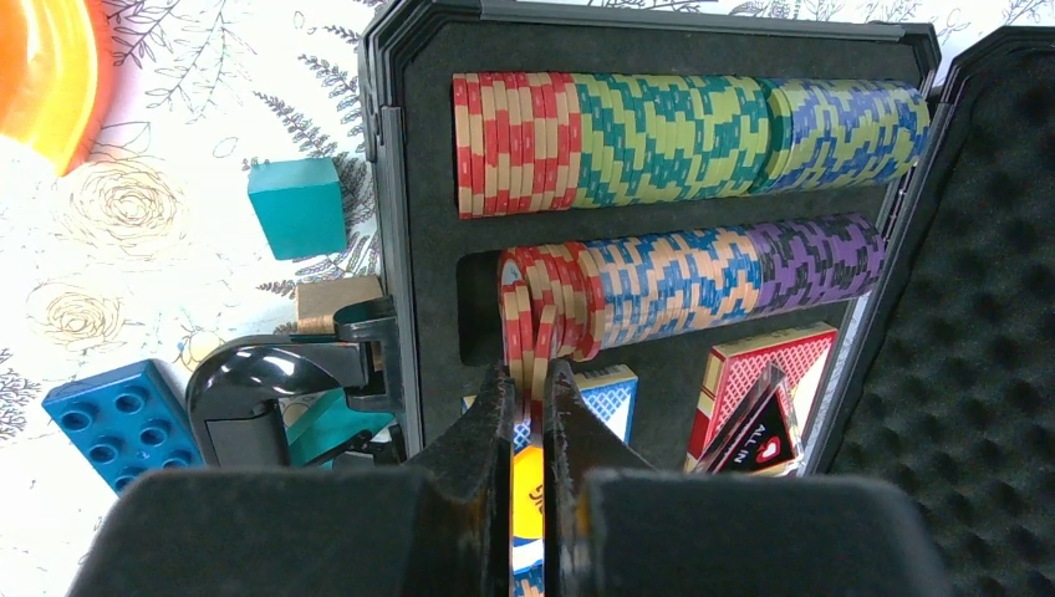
1. How much jaw opening does the blue block at (295,187) require (centimetres)?
about 2.4 cm
2. From this vantage point, how far off is the blue block at (295,187) (centimetres)?
about 15.3 cm
3. Along whichever side is longest, how long is the blue block at (295,187) (centimetres)?
about 3.4 cm
